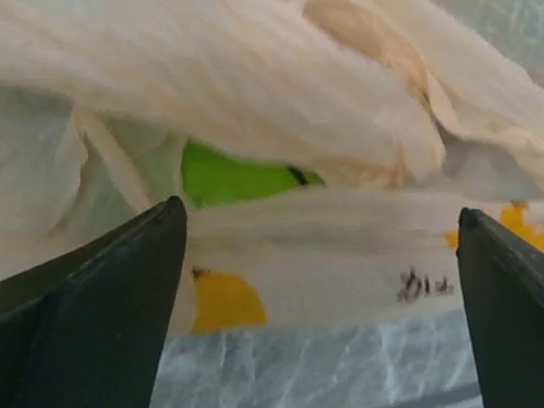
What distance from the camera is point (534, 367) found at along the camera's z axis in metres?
0.09

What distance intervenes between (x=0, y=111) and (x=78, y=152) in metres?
0.03

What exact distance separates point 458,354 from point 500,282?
25.9 centimetres

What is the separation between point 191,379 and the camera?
0.921 ft

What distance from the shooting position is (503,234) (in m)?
0.12

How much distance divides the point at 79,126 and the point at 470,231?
15.5cm

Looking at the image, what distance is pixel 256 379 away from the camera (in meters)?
0.29

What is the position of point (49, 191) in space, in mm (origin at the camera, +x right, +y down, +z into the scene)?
(-84, -5, 237)

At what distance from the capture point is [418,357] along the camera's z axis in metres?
0.34

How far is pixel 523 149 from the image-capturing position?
22.3 centimetres

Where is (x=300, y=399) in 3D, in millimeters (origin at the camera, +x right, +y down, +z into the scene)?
(15, 98, 308)

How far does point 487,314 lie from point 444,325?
0.757 ft

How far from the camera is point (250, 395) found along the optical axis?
29.5 centimetres

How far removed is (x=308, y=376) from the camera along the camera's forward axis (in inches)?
12.08

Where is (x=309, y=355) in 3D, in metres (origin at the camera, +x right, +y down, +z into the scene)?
(0.020, 0.075, 0.304)

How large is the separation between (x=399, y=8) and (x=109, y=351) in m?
0.15

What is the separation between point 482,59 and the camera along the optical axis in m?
0.21
